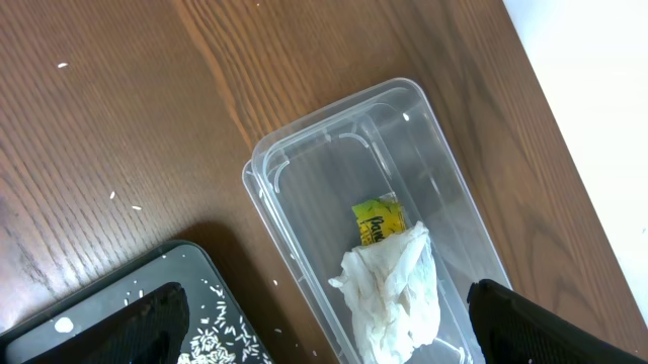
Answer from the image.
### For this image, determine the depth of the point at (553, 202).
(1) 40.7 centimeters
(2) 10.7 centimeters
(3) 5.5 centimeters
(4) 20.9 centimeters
(1) 40.7 centimeters

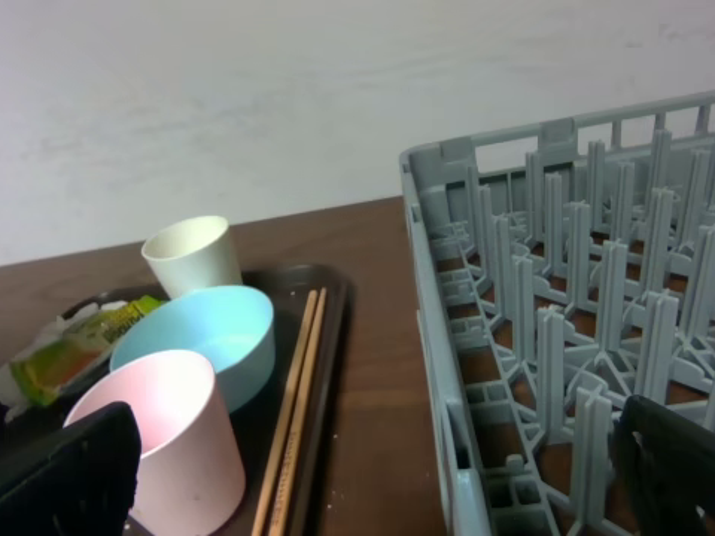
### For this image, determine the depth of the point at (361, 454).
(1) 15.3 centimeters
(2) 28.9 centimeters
(2) 28.9 centimeters

